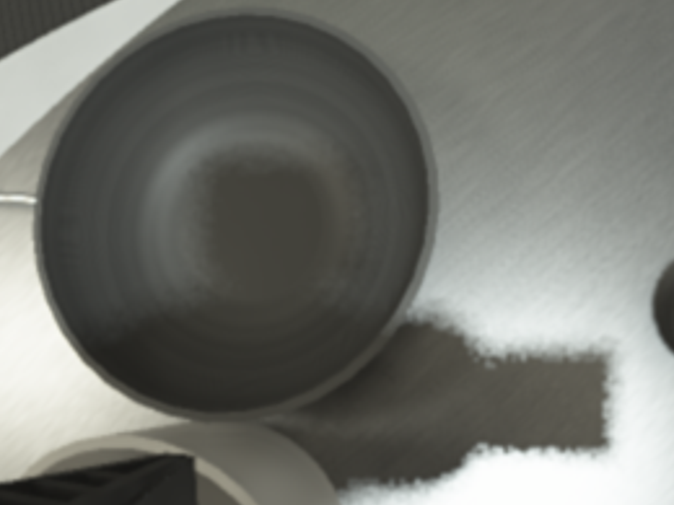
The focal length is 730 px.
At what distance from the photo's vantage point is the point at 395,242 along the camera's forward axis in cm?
23.8

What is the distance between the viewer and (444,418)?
0.245 m

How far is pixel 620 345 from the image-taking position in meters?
0.241

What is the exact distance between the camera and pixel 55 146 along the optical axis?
0.234 meters

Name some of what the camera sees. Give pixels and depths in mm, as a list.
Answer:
- bowl (234, 213): 262 mm

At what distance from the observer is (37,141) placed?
0.930 ft

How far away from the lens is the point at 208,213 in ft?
0.865
